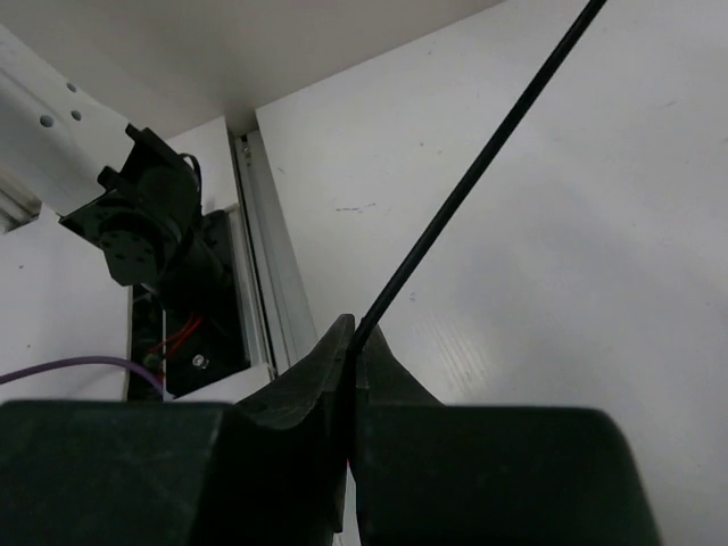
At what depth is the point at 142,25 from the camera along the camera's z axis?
500 millimetres

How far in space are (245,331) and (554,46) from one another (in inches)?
18.24

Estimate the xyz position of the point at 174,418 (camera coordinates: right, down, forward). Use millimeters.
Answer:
(-15, 11, 33)

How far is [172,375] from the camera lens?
362 mm

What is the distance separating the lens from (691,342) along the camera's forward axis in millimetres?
280

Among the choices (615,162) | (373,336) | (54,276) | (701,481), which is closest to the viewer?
(373,336)

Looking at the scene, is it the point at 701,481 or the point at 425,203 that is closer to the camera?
the point at 701,481

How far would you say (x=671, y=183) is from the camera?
0.355m

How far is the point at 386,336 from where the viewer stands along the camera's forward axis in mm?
342

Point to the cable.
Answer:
[478, 159]

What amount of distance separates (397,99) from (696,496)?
45.9cm

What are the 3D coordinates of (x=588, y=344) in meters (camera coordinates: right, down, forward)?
(0.143, 0.050, 0.296)

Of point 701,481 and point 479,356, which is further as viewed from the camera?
point 479,356

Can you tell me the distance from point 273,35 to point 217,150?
0.158 m

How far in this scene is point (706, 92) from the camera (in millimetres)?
404

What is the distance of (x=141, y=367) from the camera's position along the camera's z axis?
0.383 m

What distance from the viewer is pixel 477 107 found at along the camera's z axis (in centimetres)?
47.9

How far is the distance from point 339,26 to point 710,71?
410 millimetres
